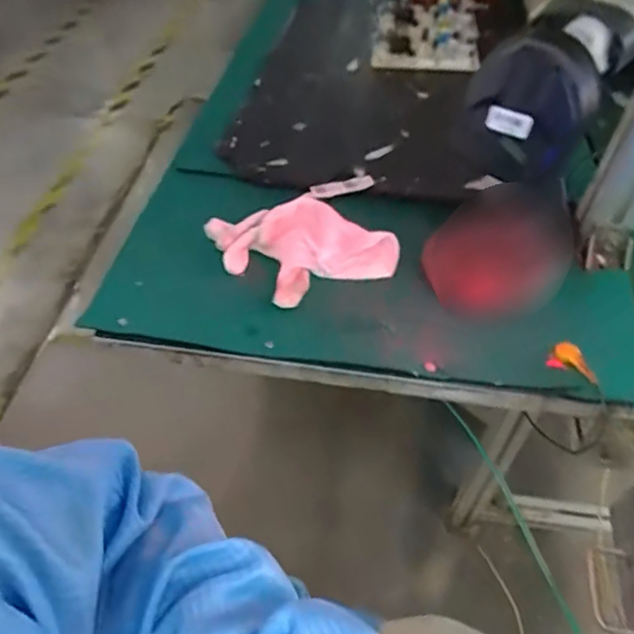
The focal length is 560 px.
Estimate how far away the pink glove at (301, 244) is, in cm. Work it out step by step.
Edge pixels: (229, 274), (391, 232)
Physical size: about 15.1 cm
Size in pixels = sqrt((391 - 229)^2 + (274 - 232)^2) = 167 px
Distance = focal length * physical size / size in pixels = 560 * 15.1 / 167 = 50.6 cm
